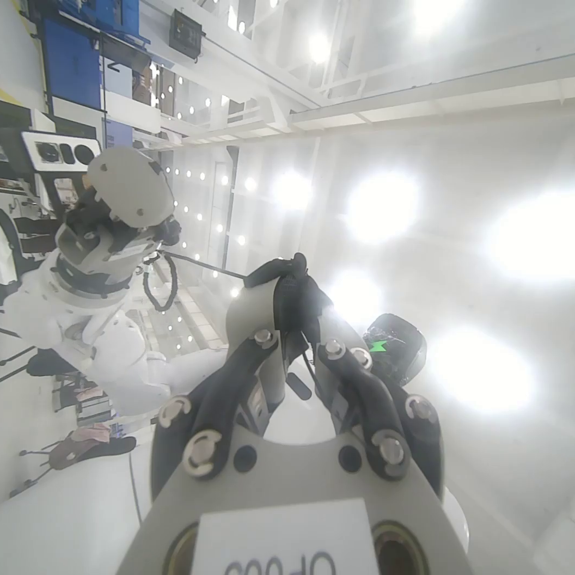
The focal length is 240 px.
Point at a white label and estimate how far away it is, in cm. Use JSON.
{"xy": [328, 538], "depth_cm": 4.9}
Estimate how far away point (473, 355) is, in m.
3.19
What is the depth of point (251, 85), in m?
4.79
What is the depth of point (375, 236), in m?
4.09
